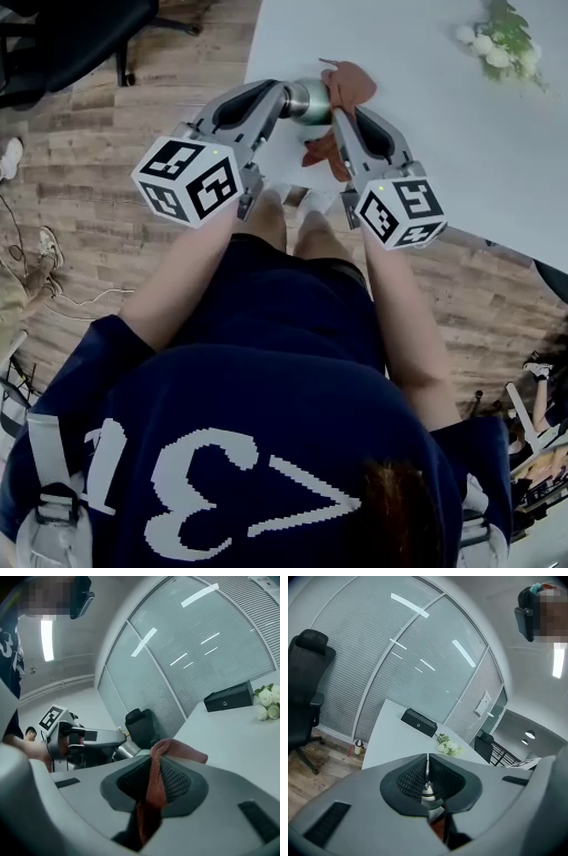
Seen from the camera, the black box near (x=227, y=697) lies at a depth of 234 millimeters.
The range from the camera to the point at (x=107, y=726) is 2504 millimeters.
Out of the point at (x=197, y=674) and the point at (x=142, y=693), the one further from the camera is the point at (x=142, y=693).
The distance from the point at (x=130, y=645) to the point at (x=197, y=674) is 1076 millimeters.
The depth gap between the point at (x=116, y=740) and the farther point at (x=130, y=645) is 913 millimeters.
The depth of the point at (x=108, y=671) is 1783 millimeters.
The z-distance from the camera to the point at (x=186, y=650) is 610 millimeters.
